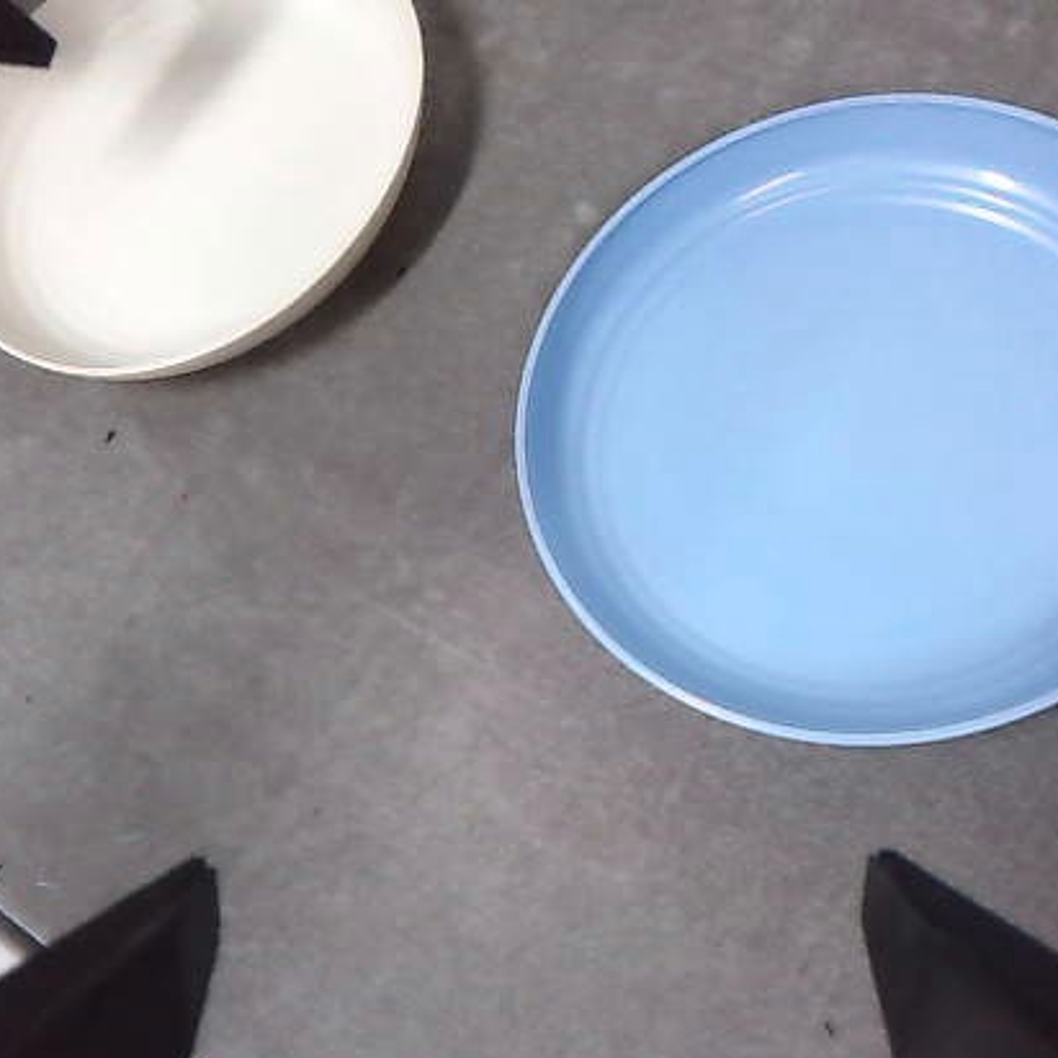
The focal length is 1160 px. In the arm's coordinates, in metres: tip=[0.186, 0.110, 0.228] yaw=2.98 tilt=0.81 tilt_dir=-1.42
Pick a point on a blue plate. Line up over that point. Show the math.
Blue plate: at (889, 431)
Where the gripper would land: (779, 1013)
Error right in the image ≈ 0.045 m
Error up in the image ≈ 0.161 m
Image right, in the arm's axes = (cos(yaw), sin(yaw)) = (cos(2.98), sin(2.98)) = (-0.987, 0.161)
Image up, in the arm's axes = (-sin(yaw), cos(yaw)) = (-0.161, -0.987)
Move = error right · image right + error up · image up = 0.045 · (-0.987, 0.161) + 0.161 · (-0.161, -0.987) = (-0.070, -0.152) m
Target = tip + move = (0.186, 0.110) + (-0.070, -0.152) = (0.116, -0.042) m
Distance to move = √((-0.070)² + (-0.152)²) = 0.167 m
Lined up to begin with (within 0.02 m)? 0.167 ≥ 0.02, so no
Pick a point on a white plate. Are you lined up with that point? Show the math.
White plate: at (155, 199)
Where the gripper would land: (779, 1013)
Error right in the image ≈ -0.210 m
Error up in the image ≈ 0.292 m
Image right, in the arm's axes = (cos(yaw), sin(yaw)) = (cos(2.98), sin(2.98)) = (-0.987, 0.161)
Image up, in the arm's axes = (-sin(yaw), cos(yaw)) = (-0.161, -0.987)
Move = error right · image right + error up · image up = -0.210 · (-0.987, 0.161) + 0.292 · (-0.161, -0.987) = (0.160, -0.322) m
Target = tip + move = (0.186, 0.110) + (0.160, -0.322) = (0.346, -0.212) m
Distance to move = √(0.160² + (-0.322)²) = 0.360 m
Lined up (within 0.02 m)? 0.360 ≥ 0.02, so no
